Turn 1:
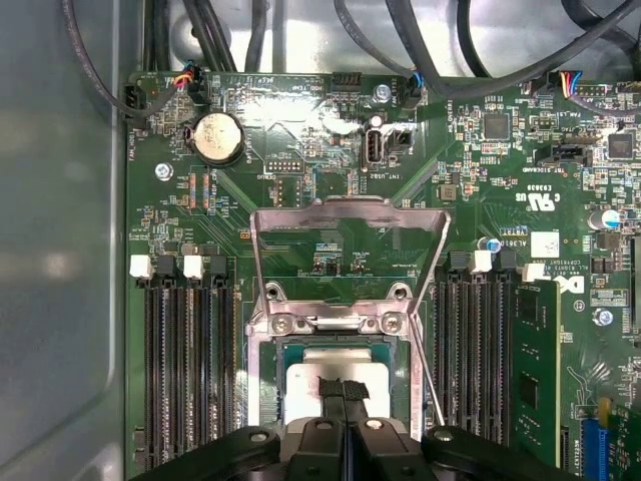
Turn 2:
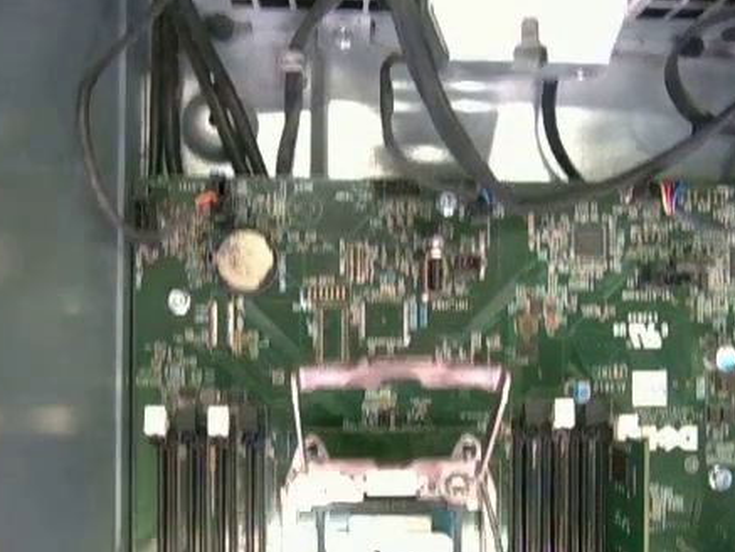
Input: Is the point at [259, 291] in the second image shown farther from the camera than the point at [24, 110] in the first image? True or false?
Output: true
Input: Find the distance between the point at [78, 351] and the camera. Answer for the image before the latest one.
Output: about 0.141 meters
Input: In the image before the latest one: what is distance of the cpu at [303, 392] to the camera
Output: about 0.166 meters
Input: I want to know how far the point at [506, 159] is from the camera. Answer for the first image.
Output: about 0.180 meters
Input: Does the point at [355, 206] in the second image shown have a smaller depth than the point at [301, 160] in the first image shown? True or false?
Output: false
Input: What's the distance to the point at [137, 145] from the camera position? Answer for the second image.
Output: about 0.250 meters
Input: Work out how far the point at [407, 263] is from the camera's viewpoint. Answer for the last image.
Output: about 0.243 meters
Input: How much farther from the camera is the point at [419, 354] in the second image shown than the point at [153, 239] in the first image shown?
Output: 0.067 meters
